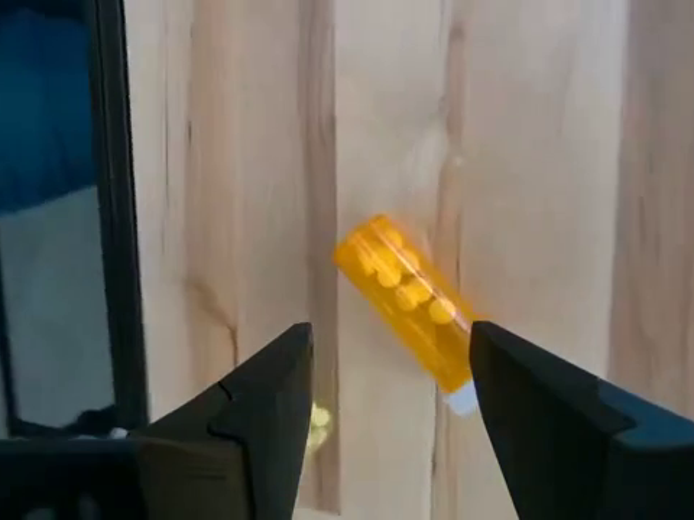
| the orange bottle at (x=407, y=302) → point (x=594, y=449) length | 0.086 meters |
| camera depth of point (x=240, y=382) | 0.074 meters |
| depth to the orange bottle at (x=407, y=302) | 0.144 meters |
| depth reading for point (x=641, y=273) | 0.132 meters |
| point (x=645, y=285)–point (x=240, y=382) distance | 0.118 meters |
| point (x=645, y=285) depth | 0.132 meters |
